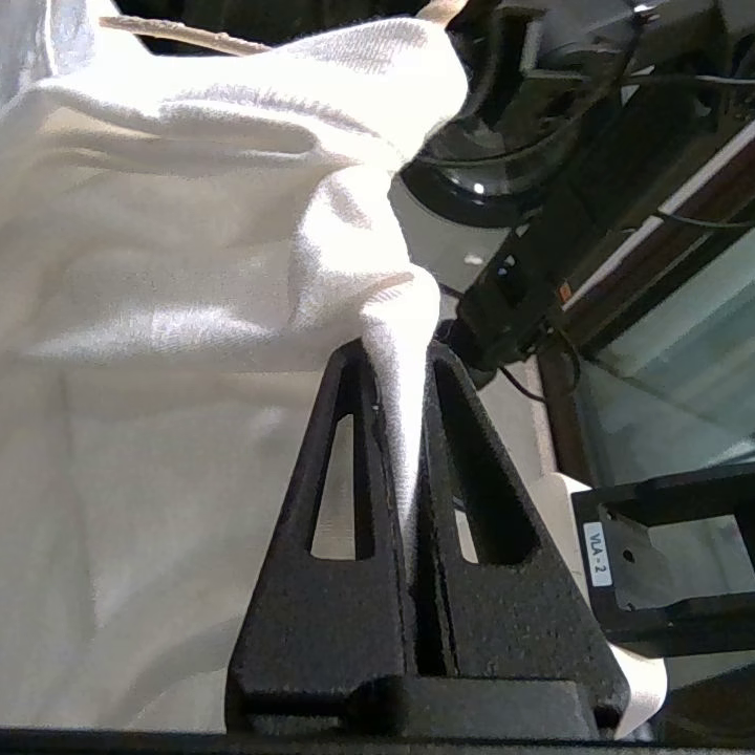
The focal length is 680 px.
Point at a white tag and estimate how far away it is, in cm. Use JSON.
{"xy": [597, 553], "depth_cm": 39.3}
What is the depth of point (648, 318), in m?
1.65
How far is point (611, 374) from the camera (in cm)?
173.1
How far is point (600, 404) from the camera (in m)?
1.67
